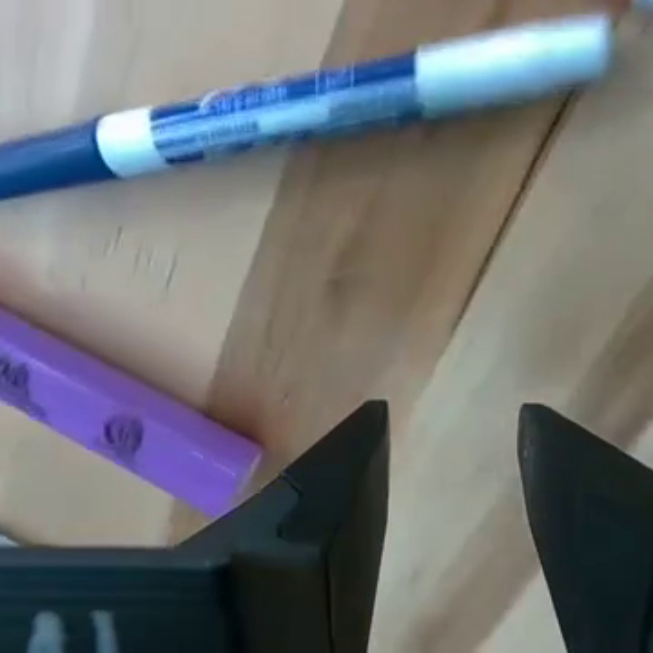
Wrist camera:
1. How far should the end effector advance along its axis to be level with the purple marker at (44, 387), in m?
0.020 meters
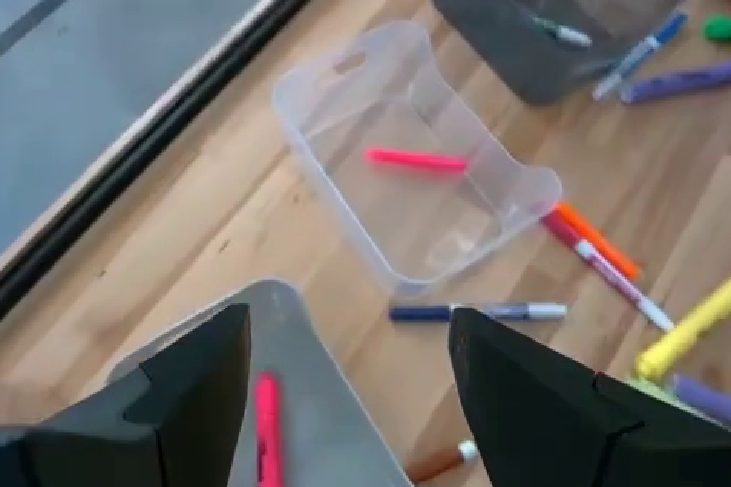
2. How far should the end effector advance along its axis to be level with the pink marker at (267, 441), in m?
0.182 meters
